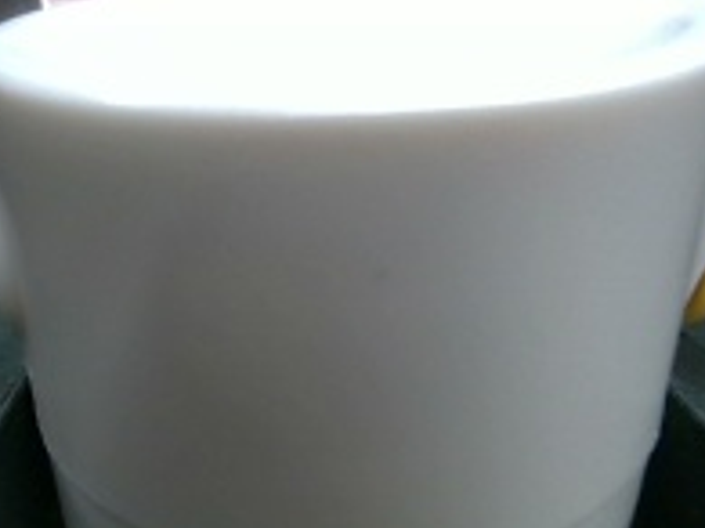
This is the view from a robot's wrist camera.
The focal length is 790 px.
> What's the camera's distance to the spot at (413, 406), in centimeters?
approx. 5.3 centimeters
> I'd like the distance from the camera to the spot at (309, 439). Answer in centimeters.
approx. 5.3 centimeters
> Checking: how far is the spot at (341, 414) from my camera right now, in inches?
approx. 2.1 inches
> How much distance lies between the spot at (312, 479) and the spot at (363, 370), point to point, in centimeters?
approx. 0.9 centimeters
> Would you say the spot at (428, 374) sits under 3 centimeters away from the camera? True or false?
false
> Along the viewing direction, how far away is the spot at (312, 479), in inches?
approx. 2.1 inches
